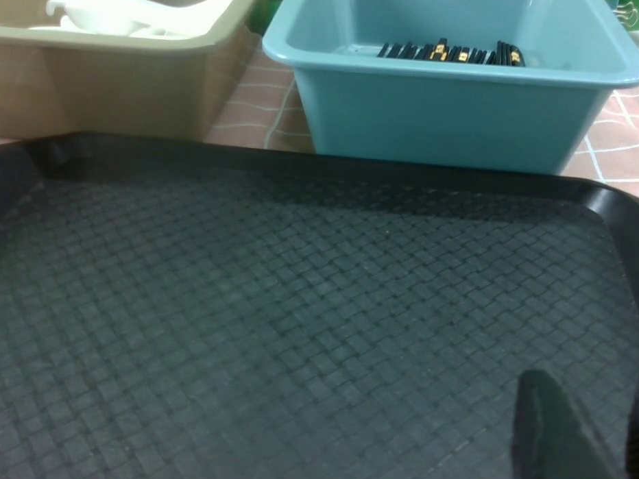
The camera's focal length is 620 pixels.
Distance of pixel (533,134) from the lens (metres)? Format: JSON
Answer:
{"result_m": 0.388}
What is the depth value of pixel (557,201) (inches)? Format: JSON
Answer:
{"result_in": 15.7}
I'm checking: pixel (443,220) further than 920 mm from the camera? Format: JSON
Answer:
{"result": false}
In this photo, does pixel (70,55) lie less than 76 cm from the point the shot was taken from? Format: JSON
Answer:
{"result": true}
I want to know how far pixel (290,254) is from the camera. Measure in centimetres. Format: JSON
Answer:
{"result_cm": 35.6}
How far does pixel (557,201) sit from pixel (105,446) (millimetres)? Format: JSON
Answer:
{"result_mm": 301}
